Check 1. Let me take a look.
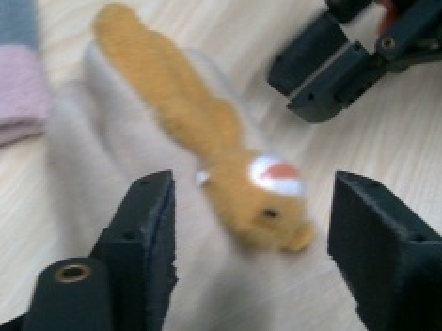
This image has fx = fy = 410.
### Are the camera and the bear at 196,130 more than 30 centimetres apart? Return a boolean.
False

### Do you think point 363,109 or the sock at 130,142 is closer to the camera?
The sock at 130,142.

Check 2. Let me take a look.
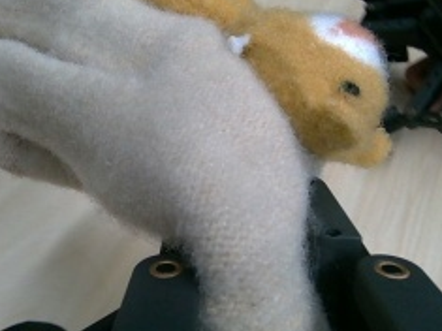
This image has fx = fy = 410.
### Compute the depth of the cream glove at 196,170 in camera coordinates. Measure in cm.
7.7 centimetres.

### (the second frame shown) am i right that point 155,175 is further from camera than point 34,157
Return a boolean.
False

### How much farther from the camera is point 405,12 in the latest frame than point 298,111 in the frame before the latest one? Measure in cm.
14.0 centimetres.

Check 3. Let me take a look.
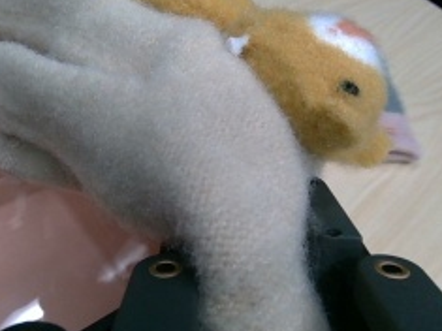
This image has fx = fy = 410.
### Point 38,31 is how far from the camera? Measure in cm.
9.2 centimetres.

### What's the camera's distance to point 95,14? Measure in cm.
8.8 centimetres.

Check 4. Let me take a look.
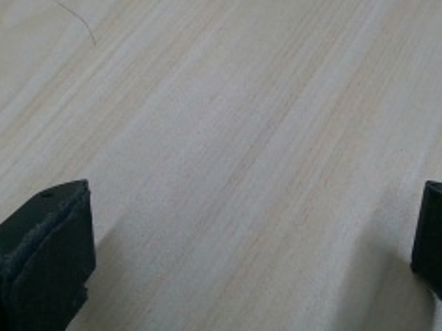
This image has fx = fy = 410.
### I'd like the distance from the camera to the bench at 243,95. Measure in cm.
13.0 centimetres.

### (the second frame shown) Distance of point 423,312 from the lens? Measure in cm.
6.0 centimetres.

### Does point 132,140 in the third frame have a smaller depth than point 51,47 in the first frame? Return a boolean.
True

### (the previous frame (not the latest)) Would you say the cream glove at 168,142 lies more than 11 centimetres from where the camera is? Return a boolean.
False

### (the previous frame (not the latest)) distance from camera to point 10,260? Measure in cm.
23.7 centimetres.

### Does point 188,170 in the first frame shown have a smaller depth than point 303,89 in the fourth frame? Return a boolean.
False

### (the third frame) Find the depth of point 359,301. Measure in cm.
6.9 centimetres.

